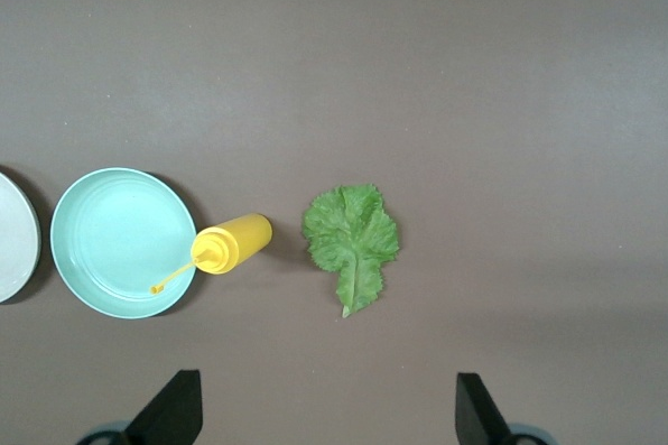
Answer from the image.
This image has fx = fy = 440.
<question>If the image were spun half a turn in its own plane, would the leaf lie to the right or left of the yellow bottle @ (222, 246)?</question>
<answer>left</answer>
<question>If the leaf stays put and the yellow bottle @ (222, 246) is nudged so they separate, which way is the yellow bottle @ (222, 246) nudged, left or right, as the camera sees it?</question>
<answer>left</answer>
